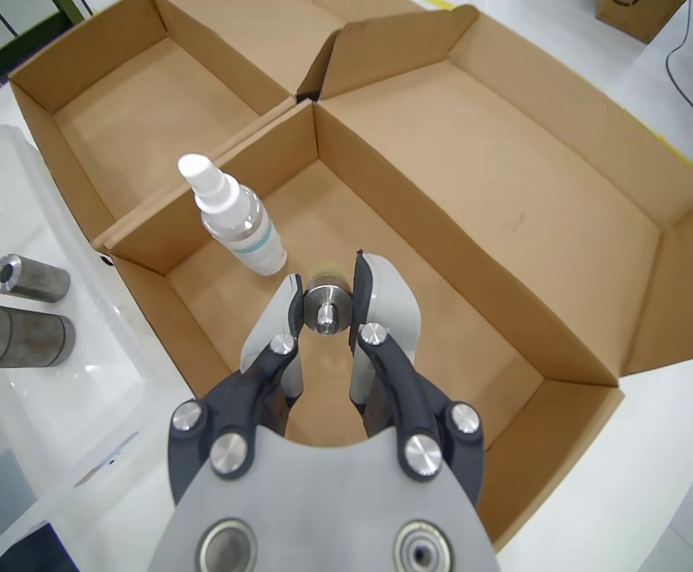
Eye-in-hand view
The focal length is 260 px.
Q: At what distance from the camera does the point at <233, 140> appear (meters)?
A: 0.215
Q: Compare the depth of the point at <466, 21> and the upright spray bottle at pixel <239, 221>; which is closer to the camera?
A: upright spray bottle at pixel <239, 221>
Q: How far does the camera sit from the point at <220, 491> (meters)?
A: 0.051
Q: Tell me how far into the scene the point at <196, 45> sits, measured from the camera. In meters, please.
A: 0.307
